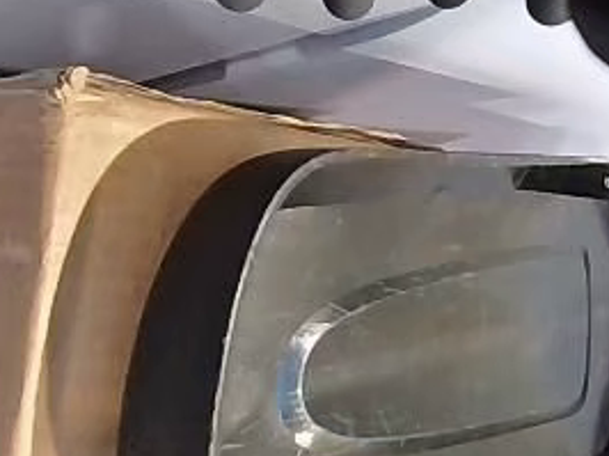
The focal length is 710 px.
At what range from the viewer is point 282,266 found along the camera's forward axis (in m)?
0.211

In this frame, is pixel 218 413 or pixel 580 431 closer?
pixel 218 413

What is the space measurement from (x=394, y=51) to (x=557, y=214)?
0.116 metres

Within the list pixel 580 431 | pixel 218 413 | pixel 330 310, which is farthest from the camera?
pixel 580 431

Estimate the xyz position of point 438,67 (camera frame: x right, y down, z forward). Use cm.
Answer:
(5.2, -6.2, 27.0)

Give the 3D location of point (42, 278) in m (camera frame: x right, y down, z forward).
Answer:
(-0.058, 0.011, 0.170)

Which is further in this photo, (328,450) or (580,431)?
(580,431)

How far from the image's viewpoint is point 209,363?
0.150 m

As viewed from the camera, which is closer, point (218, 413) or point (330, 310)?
point (218, 413)

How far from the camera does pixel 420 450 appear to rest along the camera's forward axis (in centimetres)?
25.8

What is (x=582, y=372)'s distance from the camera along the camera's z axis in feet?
1.104

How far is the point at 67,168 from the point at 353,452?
12.8 centimetres

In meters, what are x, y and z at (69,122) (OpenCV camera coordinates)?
(-0.053, -0.025, 0.171)

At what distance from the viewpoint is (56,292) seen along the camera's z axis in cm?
17.2

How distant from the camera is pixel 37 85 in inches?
6.96

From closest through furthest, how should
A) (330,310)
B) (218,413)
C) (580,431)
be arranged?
(218,413), (330,310), (580,431)

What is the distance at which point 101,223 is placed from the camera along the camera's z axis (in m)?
0.175

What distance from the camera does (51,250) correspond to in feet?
0.559

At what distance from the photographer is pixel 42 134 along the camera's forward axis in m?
0.172

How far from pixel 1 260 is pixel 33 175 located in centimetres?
2.4

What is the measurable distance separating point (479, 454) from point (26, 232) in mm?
189

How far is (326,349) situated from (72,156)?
0.099 meters
